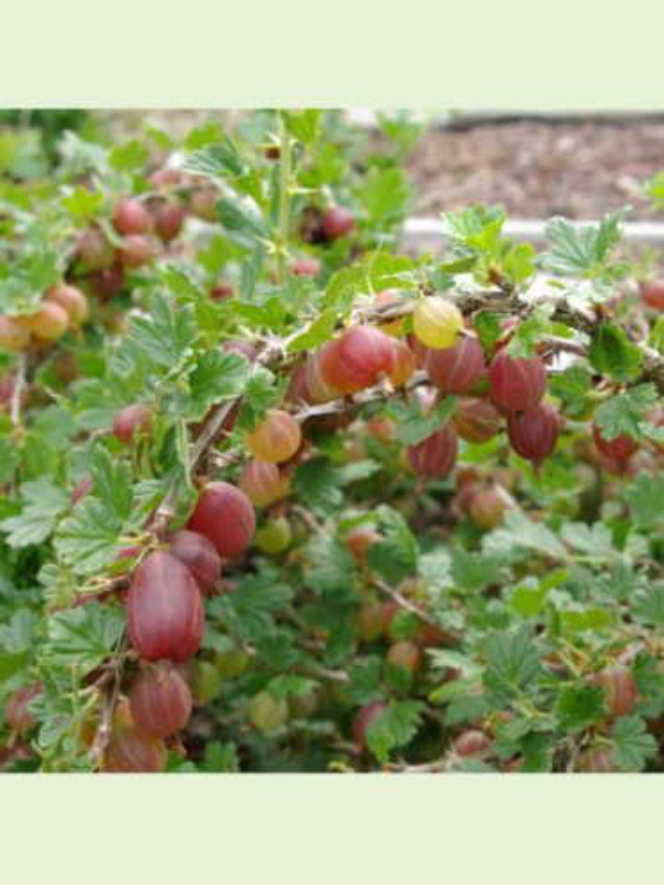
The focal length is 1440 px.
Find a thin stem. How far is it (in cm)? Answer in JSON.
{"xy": [284, 200], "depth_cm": 48.4}
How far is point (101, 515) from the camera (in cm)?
36.9
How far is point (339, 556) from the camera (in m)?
0.548
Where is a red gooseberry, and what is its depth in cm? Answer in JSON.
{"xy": [165, 609], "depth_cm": 35.1}
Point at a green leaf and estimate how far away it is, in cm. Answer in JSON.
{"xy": [585, 252], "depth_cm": 40.4}
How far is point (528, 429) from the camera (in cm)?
41.5
